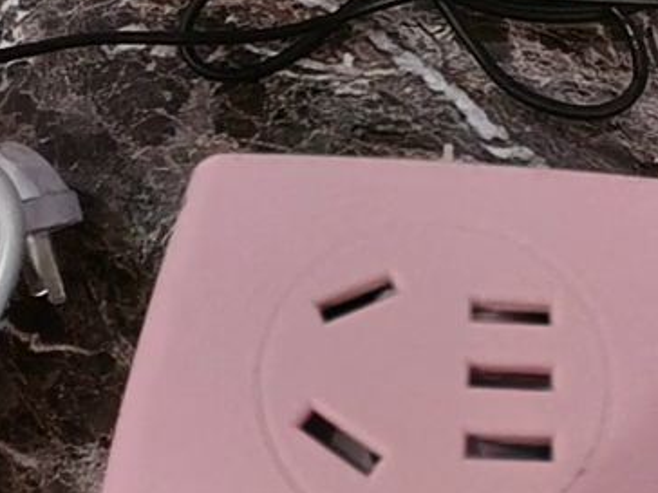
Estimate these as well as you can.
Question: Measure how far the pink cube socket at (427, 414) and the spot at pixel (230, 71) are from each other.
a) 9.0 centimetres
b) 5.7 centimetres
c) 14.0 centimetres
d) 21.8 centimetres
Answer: c)

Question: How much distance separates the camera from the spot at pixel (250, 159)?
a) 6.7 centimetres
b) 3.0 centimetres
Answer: a)

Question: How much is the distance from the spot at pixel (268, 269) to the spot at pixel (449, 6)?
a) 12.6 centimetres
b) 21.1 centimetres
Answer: a)

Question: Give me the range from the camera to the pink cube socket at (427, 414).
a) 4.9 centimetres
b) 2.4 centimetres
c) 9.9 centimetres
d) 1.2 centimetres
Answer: a)

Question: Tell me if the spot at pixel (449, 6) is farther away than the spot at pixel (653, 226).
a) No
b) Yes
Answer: b)

